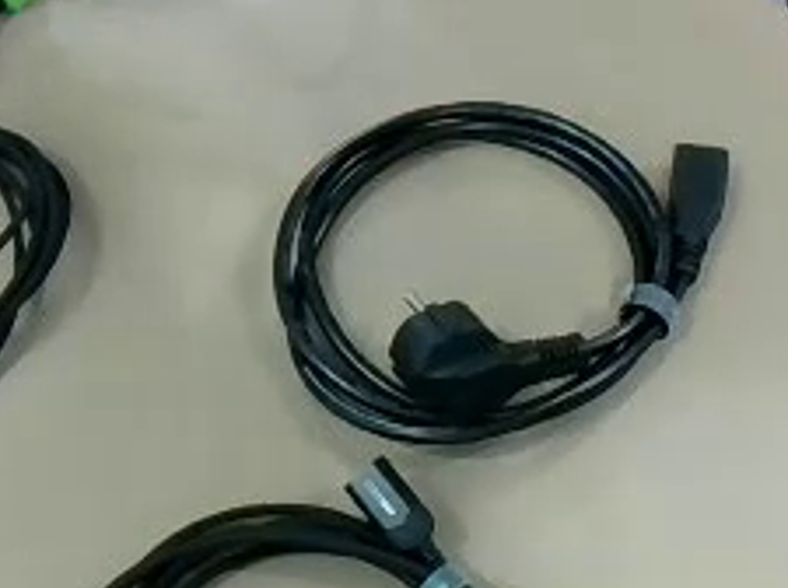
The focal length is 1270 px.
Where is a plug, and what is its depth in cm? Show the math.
Position in the image: (457, 365)
Edges: (395, 341), (535, 384)
Apparent span = √((535 − 395)² + (384 − 341)²) = 146 px
True span ≈ 5.2 cm
Distance from the camera = focal length × true span / apparent span = 1270 × 5.2 / 146 = 45.2 cm
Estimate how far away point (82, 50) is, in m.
0.559
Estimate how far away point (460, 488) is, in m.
0.456
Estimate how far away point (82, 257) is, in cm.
51.0
